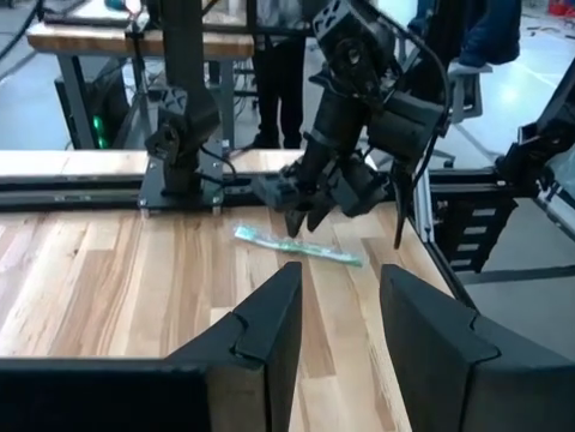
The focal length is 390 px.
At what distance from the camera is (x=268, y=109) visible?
1.909 meters

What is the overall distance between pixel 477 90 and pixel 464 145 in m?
0.670

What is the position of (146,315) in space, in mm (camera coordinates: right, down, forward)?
(-163, 115, 457)

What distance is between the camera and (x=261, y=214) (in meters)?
0.620

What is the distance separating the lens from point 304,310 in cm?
47.5

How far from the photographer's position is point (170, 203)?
593 mm

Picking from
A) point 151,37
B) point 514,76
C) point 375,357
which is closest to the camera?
point 375,357

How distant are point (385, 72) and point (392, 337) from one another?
35.2cm

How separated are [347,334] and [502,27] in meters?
1.761

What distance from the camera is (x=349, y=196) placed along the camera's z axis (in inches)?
17.75

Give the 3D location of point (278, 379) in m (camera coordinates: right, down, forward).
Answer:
(-0.002, 0.030, 0.070)

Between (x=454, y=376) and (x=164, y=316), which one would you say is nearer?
(x=454, y=376)

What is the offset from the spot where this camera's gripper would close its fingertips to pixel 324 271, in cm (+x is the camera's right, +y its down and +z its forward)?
(3.5, 5.6, 41.9)

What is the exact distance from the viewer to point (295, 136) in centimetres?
198.4

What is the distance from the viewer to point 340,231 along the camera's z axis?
59.9 cm

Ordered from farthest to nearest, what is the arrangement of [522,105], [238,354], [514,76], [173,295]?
[514,76], [522,105], [173,295], [238,354]

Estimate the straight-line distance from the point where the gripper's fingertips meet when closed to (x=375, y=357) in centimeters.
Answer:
35.8

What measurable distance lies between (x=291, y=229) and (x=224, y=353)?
1.525 ft

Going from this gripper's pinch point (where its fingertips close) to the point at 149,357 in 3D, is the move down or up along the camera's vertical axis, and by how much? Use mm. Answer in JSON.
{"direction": "down", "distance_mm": 129}

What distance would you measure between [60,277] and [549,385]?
552mm

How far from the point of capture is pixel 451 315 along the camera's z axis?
0.236 feet

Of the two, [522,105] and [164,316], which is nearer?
[164,316]

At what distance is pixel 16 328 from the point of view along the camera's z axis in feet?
1.422

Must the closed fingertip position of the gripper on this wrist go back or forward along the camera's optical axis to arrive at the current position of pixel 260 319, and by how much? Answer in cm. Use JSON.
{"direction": "back", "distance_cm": 3.6}

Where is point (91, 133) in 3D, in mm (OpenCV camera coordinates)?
(-808, -339, 1636)

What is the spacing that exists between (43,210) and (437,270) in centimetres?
58.7
